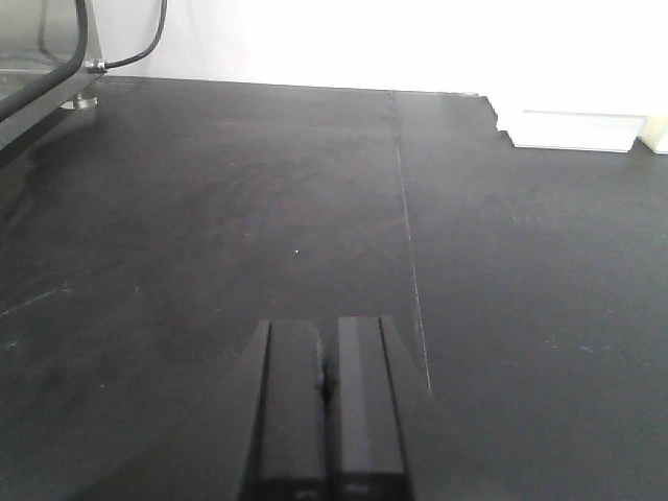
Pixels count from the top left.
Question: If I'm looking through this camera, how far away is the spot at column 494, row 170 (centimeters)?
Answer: 55.1 centimeters

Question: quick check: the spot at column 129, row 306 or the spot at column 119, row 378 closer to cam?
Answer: The spot at column 119, row 378

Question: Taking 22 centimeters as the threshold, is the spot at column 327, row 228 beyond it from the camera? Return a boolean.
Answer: True

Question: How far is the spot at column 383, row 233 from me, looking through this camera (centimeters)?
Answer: 44.1 centimeters

